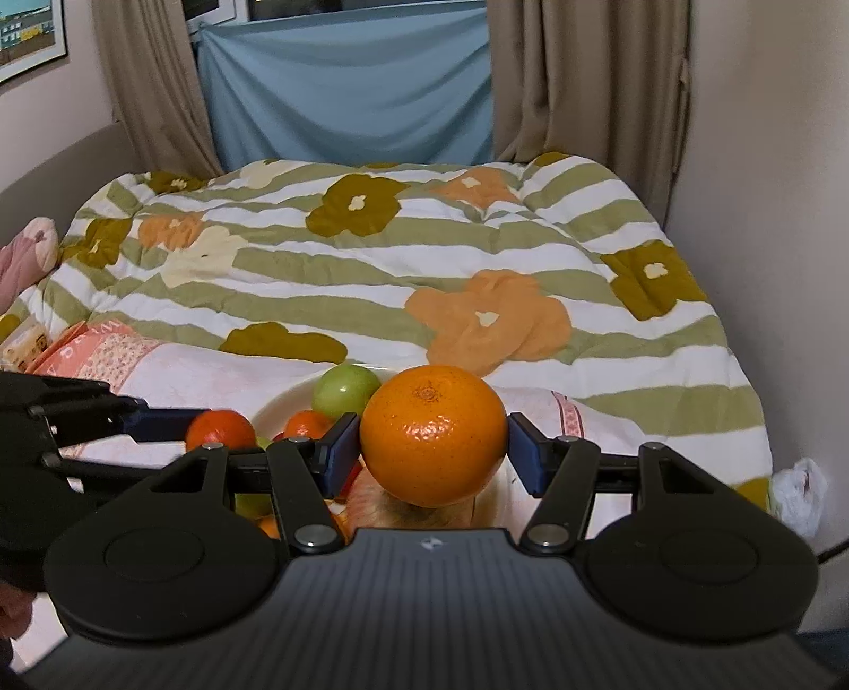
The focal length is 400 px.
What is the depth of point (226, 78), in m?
1.191
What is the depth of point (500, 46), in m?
0.913
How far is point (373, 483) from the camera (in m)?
0.200
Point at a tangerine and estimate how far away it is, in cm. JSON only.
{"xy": [434, 425], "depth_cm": 12.0}
